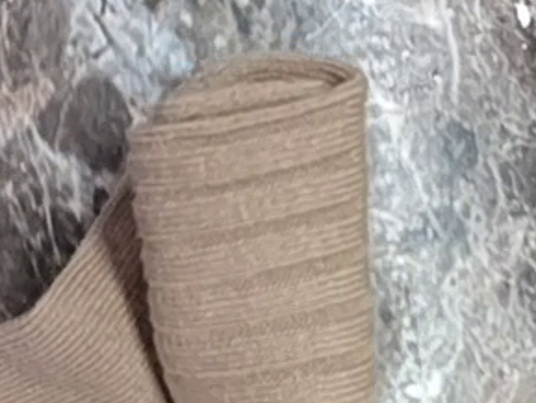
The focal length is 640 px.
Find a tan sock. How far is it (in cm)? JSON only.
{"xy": [247, 164], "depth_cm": 8.1}
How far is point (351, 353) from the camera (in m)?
0.085
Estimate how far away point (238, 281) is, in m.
0.081
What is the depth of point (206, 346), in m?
0.082
